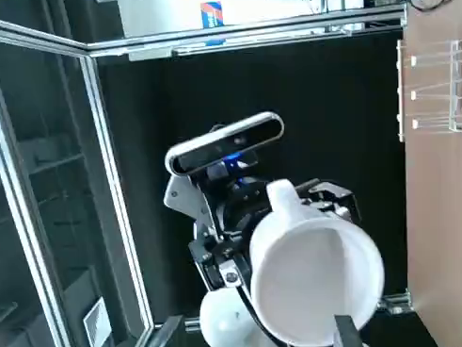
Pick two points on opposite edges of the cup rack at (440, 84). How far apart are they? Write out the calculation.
Actual size ≈ 25.2 cm
Edge pixels: (443, 41), (443, 132)
Size in the image = 132 − 41 = 91 px
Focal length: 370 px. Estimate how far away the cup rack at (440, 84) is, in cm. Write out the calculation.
Depth = focal length × actual size / size in the image = 370 × 25.2 / 91 = 102.5 cm
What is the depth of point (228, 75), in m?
1.33
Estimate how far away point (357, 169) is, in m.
1.43
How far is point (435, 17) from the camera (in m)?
1.05
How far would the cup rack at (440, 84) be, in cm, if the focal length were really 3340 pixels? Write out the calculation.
Depth = focal length × actual size / size in the image = 3340 × 25.2 / 91 = 924.9 cm
